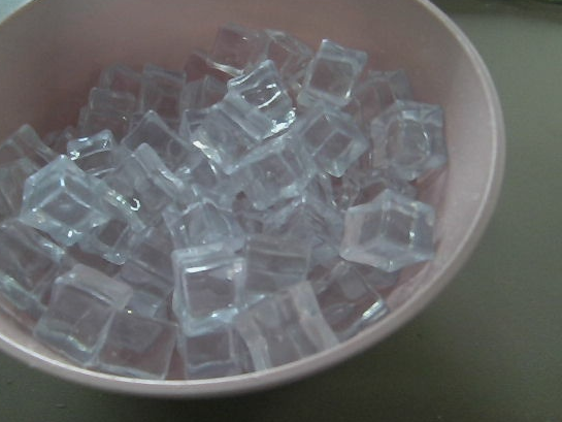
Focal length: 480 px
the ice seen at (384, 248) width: 28 millimetres
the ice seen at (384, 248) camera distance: 158 millimetres
